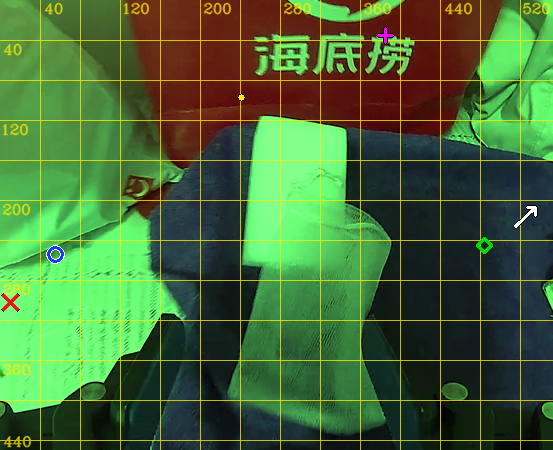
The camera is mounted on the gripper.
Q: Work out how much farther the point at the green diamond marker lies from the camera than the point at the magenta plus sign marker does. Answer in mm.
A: roughly 45 mm
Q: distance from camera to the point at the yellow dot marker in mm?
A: roughly 211 mm
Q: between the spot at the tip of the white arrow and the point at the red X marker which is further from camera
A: the spot at the tip of the white arrow
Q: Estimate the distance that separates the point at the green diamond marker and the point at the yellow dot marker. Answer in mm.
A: roughly 195 mm
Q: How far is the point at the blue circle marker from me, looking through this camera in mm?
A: roughly 210 mm
